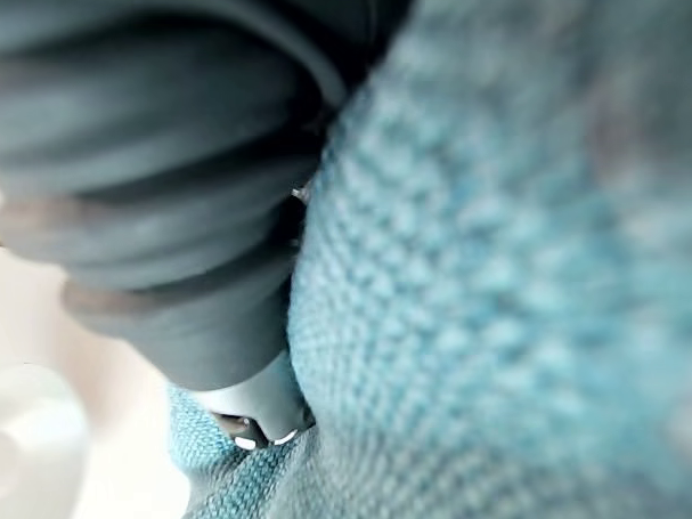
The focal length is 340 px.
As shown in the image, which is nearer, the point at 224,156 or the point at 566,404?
the point at 566,404

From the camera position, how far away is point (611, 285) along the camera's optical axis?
0.090 feet

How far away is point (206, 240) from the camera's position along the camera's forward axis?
8.1cm

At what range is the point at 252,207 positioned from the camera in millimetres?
79

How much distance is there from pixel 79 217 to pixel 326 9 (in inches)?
2.60

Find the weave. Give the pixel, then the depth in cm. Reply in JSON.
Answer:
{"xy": [512, 310], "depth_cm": 4.0}

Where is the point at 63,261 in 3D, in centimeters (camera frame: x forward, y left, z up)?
(7.7, 6.4, -0.1)

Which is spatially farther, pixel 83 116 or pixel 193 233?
pixel 193 233

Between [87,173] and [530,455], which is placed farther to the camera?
[87,173]

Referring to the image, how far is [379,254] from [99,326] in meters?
0.08

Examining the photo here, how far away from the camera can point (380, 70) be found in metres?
0.08

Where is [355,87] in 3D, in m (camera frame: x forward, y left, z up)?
(0.079, -0.002, 0.038)

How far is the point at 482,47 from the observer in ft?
0.23

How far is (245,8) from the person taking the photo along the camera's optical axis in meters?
0.03

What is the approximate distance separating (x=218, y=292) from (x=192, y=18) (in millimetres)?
66

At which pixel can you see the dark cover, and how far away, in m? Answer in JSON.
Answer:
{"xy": [157, 218], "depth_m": 0.073}

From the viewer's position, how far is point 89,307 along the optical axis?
91mm

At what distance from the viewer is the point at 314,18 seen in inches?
1.46
